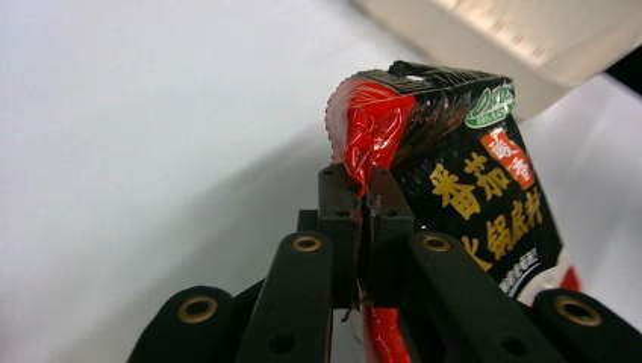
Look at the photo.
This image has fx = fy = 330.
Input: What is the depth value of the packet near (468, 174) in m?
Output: 0.133 m.
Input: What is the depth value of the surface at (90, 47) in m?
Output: 0.223 m.
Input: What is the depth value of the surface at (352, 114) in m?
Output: 0.099 m.
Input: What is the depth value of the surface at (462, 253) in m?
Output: 0.070 m.
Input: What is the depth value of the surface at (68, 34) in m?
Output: 0.225 m.
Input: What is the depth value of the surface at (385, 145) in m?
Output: 0.103 m.
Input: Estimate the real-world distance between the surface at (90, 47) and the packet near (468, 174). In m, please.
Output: 0.252 m.
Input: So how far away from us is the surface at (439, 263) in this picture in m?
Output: 0.066 m.
